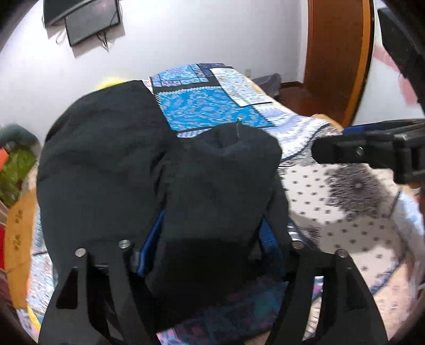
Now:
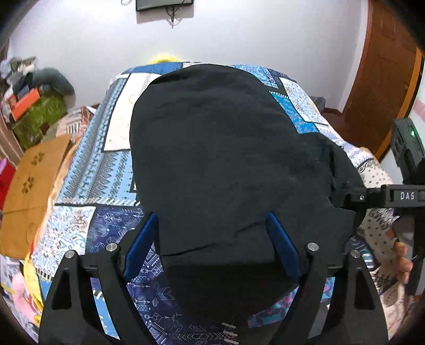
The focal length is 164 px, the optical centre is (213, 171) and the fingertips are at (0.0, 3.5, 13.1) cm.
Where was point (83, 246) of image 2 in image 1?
[51, 284]
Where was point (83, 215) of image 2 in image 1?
[48, 260]
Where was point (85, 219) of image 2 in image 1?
[49, 263]
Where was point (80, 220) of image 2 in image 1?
[47, 265]
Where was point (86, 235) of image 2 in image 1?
[51, 275]
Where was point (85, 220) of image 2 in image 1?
[49, 264]
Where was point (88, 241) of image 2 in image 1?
[53, 280]
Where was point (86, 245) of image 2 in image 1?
[53, 282]
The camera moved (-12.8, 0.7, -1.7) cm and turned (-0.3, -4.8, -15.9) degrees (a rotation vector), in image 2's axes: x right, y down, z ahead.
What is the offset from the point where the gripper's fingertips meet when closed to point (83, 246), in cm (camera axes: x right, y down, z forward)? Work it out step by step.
Same point in image 1: (51, 284)
Lens distortion: too large to triangulate
Depth ~ 15.8 cm
Right of the camera ~ -18.3 cm
Down from the camera ~ 10.6 cm
From the fingertips = (right, down, depth) - fingertips = (-18.3, 10.6, 15.8) - (0.0, 3.5, 13.1) = (-18.3, 7.1, 2.7) cm
Would closing now pinch that exact spot? no
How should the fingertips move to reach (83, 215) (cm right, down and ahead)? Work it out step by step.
Same point in image 1: (48, 260)
Lens distortion: too large to triangulate
Depth ~ 19.1 cm
Right of the camera ~ -20.5 cm
Down from the camera ~ 6.8 cm
From the fingertips = (right, down, depth) - fingertips = (-20.5, 6.8, 19.1) - (0.0, 3.5, 13.1) = (-20.5, 3.3, 6.0) cm
Would closing now pinch that exact spot? no
